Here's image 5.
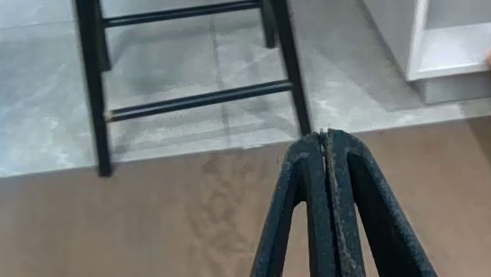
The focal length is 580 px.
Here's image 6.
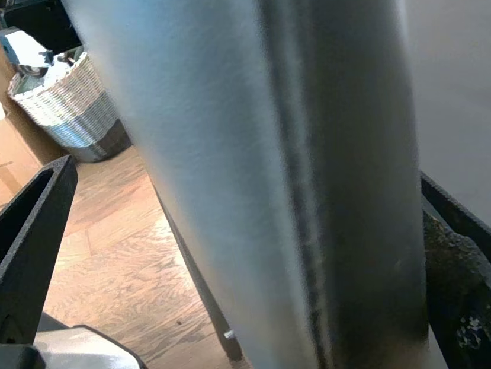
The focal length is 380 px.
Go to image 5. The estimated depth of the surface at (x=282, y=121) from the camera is 3.9 ft.
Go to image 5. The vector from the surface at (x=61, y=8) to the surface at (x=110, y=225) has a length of 2.8 ft.
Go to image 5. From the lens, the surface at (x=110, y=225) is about 3.3 ft away.
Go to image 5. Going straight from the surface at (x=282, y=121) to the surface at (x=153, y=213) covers 1.1 ft.
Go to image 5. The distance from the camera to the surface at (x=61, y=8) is 5.4 ft.
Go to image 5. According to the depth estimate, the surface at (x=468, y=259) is 2.9 ft from the camera.
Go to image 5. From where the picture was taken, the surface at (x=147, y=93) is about 4.3 ft away.
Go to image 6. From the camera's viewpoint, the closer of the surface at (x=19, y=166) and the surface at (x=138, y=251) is the surface at (x=138, y=251).
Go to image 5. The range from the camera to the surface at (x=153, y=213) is 3.4 ft.
